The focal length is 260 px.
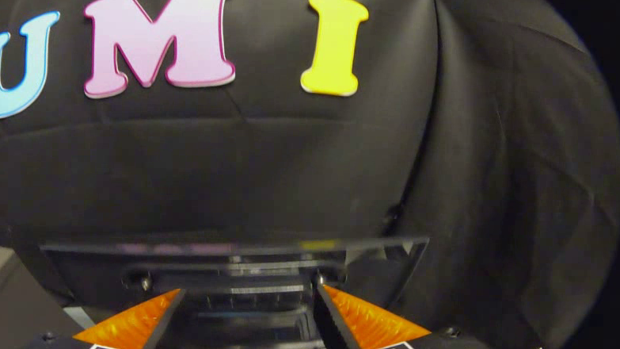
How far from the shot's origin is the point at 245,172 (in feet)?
1.98

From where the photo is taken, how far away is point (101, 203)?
1.623 feet

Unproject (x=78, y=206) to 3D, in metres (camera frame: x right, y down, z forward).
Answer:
(-0.591, 0.087, 0.470)

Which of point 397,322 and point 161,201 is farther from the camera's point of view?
point 161,201

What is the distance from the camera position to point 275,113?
0.58 m

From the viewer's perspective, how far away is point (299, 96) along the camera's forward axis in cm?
57.9

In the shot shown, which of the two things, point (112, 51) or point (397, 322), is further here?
point (112, 51)

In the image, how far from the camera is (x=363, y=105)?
643mm

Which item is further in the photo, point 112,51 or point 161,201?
point 161,201

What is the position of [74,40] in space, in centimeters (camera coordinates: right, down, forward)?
(-50.6, -38.5, 32.8)

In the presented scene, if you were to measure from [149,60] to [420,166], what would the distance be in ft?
2.57

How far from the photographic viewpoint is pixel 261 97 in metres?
0.55

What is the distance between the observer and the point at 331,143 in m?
0.65

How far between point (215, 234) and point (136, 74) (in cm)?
50.1

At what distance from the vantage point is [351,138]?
2.185ft

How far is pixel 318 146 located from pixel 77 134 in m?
0.60

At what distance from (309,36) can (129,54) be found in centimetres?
41.0
